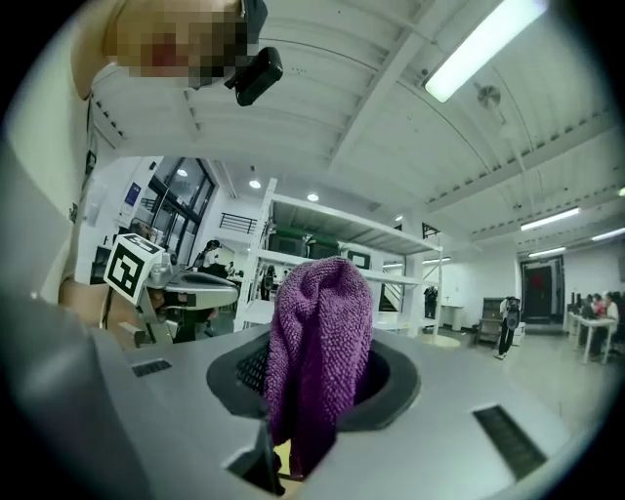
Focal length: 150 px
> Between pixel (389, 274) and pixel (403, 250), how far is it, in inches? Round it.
about 33 in
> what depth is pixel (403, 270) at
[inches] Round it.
about 78 in
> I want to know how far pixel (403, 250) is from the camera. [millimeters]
about 1784 mm
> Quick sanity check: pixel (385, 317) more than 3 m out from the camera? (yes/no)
no
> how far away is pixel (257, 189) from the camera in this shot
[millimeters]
about 6179 mm
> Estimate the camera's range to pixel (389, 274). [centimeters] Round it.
about 118 cm
